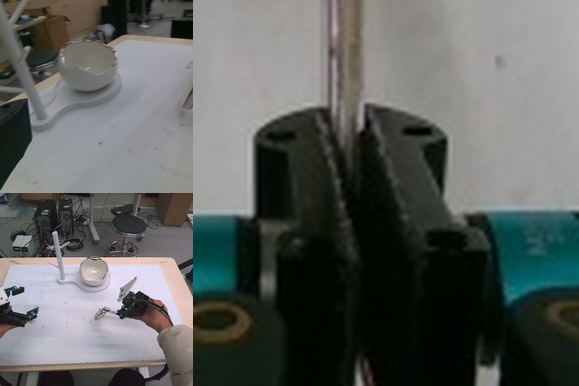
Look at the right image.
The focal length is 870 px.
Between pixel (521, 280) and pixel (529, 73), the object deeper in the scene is pixel (529, 73).
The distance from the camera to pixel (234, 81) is 19.9 cm.
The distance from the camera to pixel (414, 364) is 7.2 cm.
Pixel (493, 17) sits 21.4 cm from the camera.
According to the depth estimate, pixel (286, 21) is 20.3 cm from the camera.
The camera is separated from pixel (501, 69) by 21.2 cm.
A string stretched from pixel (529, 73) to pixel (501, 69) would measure 0.7 cm.
